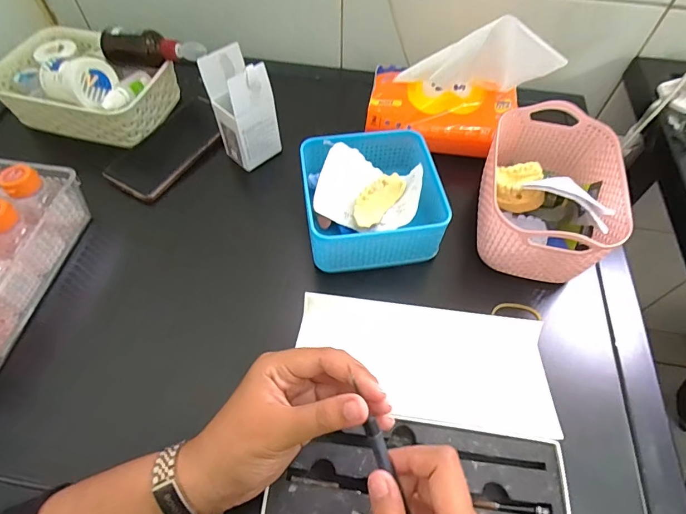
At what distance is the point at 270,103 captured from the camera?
437 millimetres

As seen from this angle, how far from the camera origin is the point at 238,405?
0.804ft

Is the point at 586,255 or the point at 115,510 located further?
the point at 586,255

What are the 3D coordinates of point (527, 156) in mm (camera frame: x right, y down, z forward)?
(211, -115, 462)

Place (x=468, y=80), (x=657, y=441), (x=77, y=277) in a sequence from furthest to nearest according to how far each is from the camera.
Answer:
(x=468, y=80) → (x=77, y=277) → (x=657, y=441)

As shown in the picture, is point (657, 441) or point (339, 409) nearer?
point (339, 409)

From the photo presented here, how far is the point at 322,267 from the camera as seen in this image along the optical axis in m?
0.402

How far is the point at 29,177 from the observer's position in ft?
1.230

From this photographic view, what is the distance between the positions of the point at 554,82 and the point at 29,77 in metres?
0.688

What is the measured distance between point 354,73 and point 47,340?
520 mm

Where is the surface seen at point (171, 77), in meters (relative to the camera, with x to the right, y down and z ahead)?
(-0.215, -0.226, 0.508)

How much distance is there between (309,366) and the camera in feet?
0.804

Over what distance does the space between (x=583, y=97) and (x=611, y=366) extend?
38.6 cm

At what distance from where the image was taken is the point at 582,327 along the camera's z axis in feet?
1.267

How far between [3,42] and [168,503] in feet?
1.954

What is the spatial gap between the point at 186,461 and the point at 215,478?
0.85 inches

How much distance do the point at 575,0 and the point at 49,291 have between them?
0.692m

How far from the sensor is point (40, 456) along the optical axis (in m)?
0.386

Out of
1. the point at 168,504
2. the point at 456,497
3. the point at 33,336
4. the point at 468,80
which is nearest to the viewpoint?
the point at 456,497

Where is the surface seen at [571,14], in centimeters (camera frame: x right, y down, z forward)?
(29.5, -31.3, 52.1)

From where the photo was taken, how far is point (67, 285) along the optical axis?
0.406 m

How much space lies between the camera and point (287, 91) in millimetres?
538
